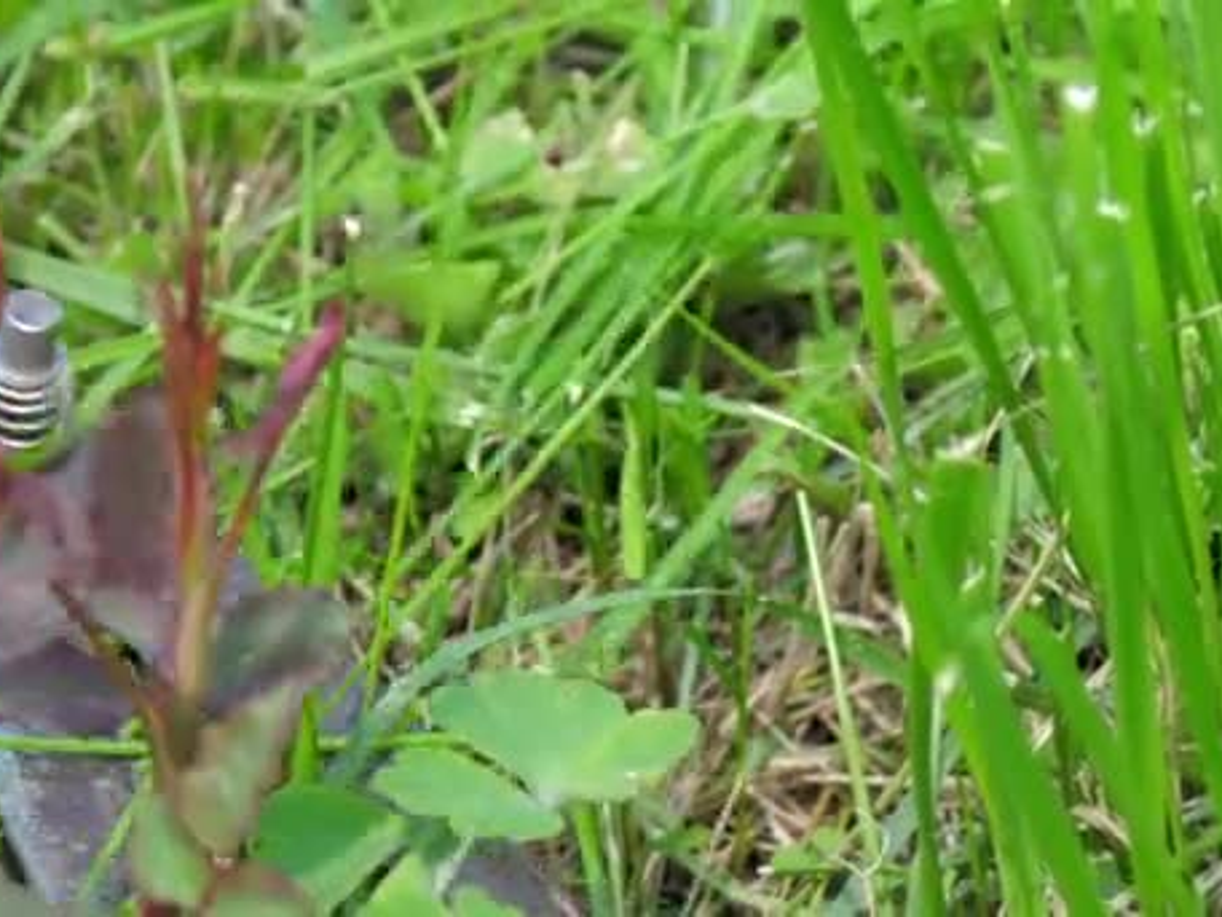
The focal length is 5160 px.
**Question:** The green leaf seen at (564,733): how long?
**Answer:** around 0.029m

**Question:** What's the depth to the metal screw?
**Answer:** around 0.649m

